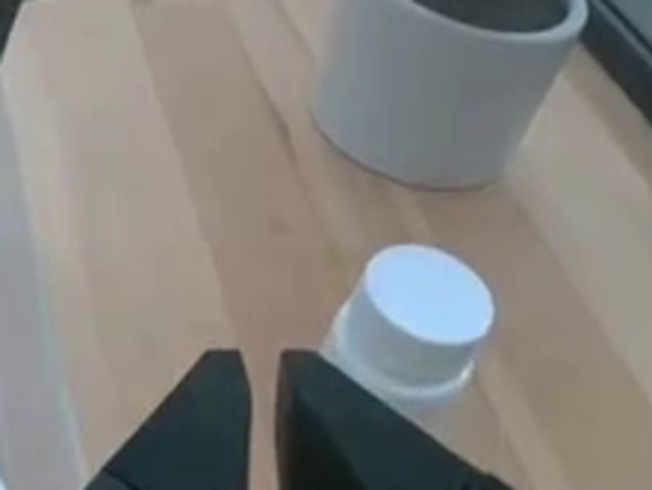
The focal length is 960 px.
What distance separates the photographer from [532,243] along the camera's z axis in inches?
15.63

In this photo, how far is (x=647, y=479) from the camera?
1.064 ft

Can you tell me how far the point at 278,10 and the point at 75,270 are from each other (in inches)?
8.28

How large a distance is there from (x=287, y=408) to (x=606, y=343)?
283 mm

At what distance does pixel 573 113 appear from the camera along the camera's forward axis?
1.561 ft

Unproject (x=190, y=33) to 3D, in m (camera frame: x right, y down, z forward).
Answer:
(-0.064, -0.098, 0.443)

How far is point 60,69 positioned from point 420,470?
0.36 meters

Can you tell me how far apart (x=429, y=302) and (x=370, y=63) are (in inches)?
5.93

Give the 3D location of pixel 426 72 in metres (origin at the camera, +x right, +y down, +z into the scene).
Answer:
(0.036, -0.065, 0.371)

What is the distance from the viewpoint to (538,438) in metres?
0.32

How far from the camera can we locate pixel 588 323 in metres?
0.37

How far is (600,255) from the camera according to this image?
0.40m

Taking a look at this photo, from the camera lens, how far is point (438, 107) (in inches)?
14.92

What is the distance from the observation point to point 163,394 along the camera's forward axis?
295mm

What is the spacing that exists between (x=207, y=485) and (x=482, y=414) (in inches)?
10.25

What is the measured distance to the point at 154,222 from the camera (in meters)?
0.35

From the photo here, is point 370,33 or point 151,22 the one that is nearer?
point 370,33

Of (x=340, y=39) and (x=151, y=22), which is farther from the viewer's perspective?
(x=151, y=22)

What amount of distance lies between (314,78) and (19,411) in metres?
0.23

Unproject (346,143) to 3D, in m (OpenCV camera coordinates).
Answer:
(0.007, -0.042, 0.403)
